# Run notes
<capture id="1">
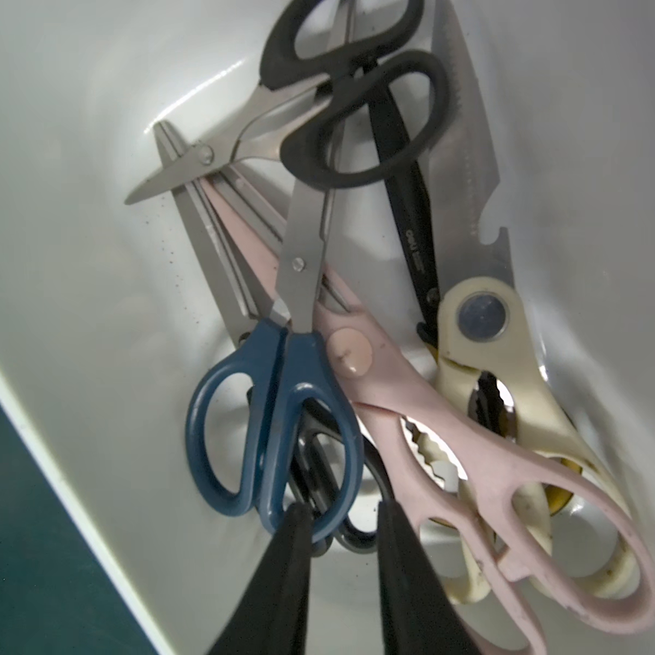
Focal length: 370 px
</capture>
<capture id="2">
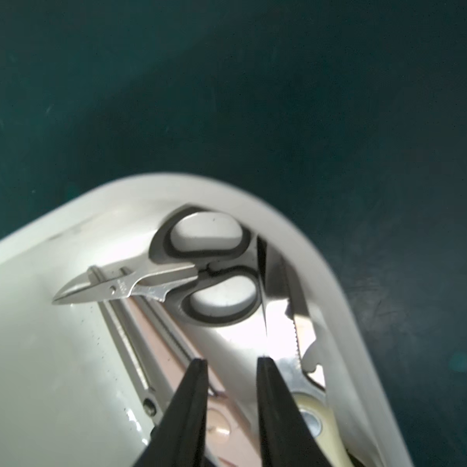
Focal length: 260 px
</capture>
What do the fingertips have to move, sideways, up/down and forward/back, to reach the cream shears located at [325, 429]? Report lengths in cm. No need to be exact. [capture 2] right: 4, down: 3 and forward: 0
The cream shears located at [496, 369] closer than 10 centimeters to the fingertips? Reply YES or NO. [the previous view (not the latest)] YES
